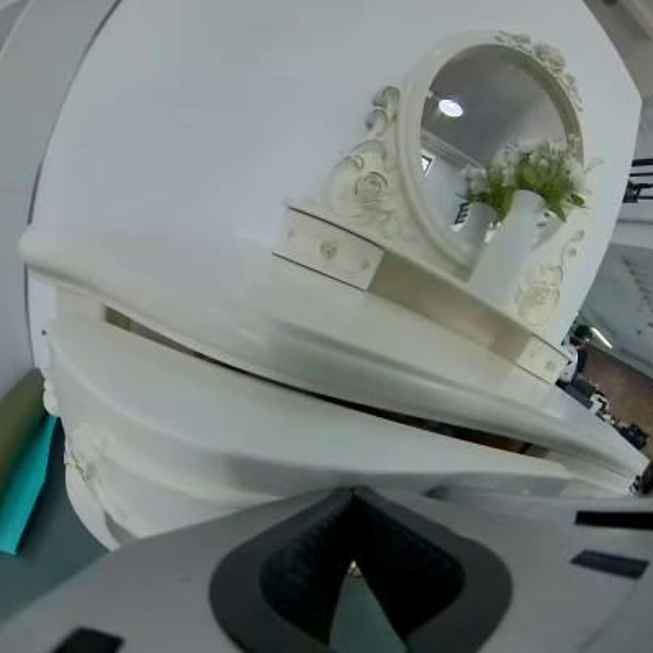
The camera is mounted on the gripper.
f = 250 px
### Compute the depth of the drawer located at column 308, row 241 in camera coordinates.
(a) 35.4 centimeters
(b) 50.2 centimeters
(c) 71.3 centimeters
a

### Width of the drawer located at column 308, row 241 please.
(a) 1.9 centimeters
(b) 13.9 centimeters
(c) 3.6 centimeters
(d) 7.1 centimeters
d

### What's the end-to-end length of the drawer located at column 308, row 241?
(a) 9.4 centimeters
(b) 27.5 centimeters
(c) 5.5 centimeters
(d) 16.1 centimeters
d

